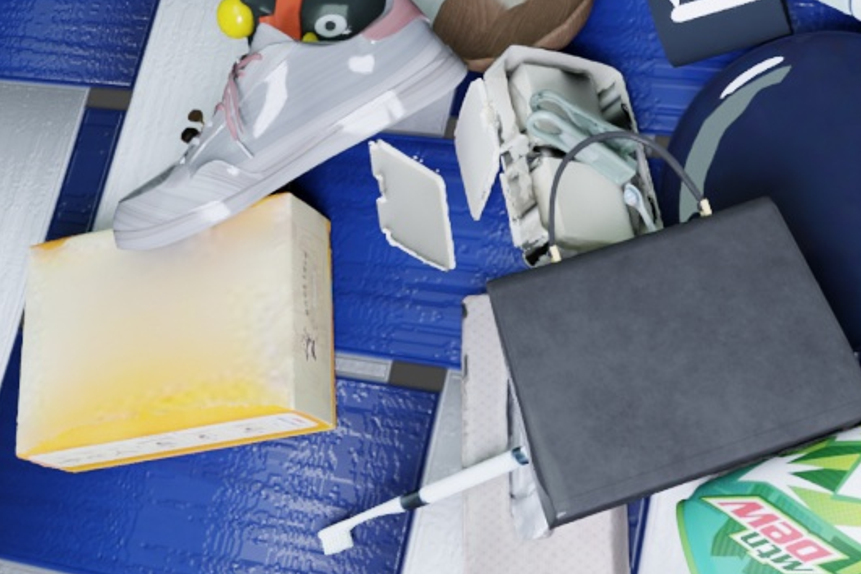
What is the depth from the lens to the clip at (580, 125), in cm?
88.2
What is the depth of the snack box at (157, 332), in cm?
95.8
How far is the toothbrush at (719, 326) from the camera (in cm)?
86.8
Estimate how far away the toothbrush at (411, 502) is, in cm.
86.7
